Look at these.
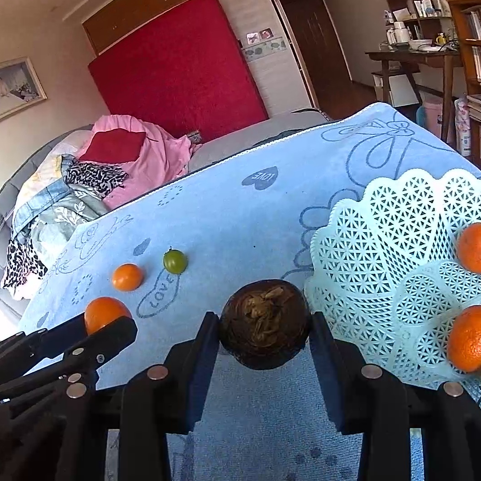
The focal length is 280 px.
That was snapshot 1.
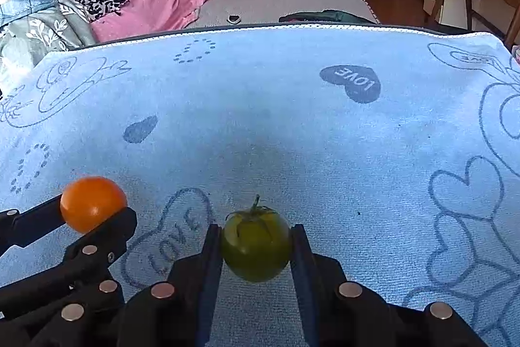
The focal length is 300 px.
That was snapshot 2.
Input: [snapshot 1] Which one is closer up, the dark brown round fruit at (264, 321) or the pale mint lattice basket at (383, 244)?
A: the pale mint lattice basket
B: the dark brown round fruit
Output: B
